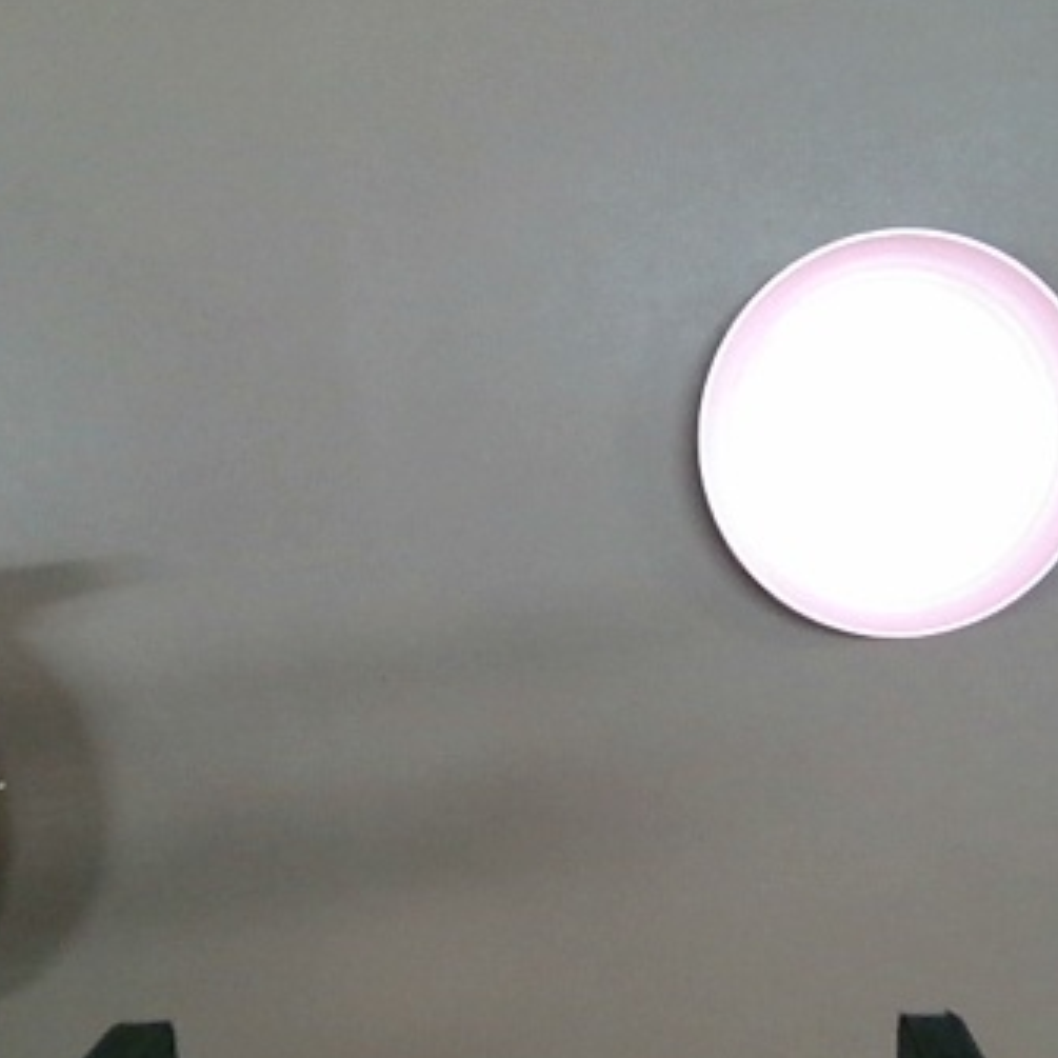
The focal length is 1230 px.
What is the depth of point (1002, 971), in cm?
64.5
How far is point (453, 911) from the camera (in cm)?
64.8
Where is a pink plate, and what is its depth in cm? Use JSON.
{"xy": [904, 399], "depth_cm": 59.8}
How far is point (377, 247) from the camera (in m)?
0.604
